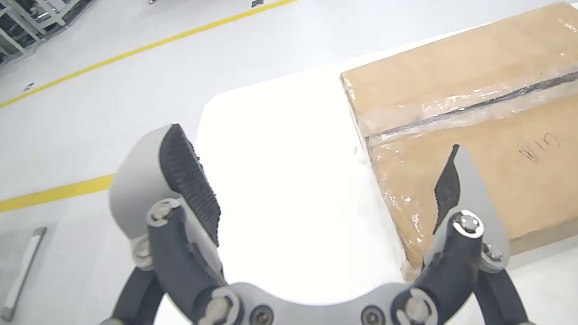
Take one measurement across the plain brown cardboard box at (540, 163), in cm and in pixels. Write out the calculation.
Physical size ~ 12.9 cm
Edges: (517, 98), (567, 236)
Size in pixels = sqrt((567 - 517)**2 + (236 - 98)**2) = 147 px
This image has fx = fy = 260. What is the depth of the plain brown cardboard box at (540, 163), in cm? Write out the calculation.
Distance = focal length * physical size / size in pixels = 260 * 12.9 / 147 = 22.8 cm
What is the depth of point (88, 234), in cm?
126.6
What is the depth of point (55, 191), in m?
1.523
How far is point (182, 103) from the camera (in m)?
1.705
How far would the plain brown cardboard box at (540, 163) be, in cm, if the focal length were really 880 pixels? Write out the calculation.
Distance = focal length * physical size / size in pixels = 880 * 12.9 / 147 = 77.2 cm
